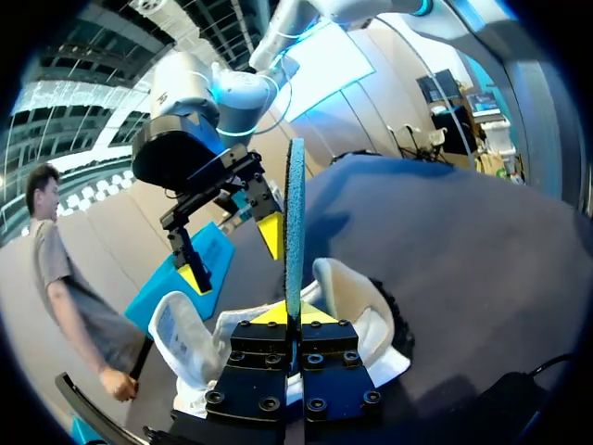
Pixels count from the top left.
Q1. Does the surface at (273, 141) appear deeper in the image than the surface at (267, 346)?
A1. Yes.

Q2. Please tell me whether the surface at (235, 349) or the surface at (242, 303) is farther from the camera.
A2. The surface at (242, 303).

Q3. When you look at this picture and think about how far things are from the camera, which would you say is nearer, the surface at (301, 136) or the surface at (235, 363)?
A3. The surface at (235, 363).

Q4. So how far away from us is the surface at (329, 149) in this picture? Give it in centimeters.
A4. About 202.8 cm.

